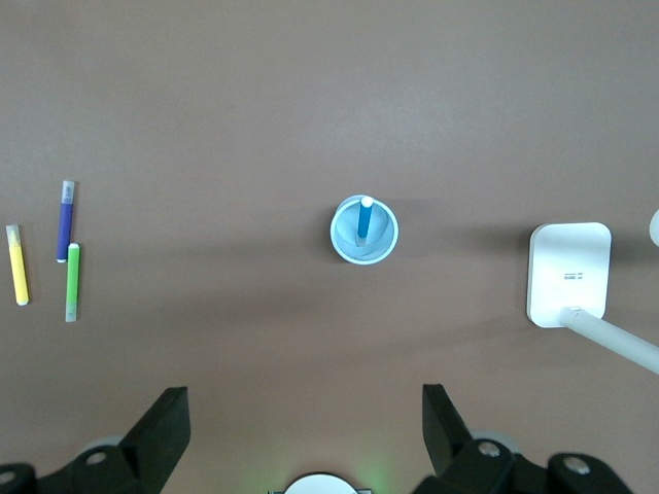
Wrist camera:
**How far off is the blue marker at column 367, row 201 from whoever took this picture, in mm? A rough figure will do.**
Around 514 millimetres

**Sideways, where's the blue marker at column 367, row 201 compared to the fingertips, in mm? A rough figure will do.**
60 millimetres right

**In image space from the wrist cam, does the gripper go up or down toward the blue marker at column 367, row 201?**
Up

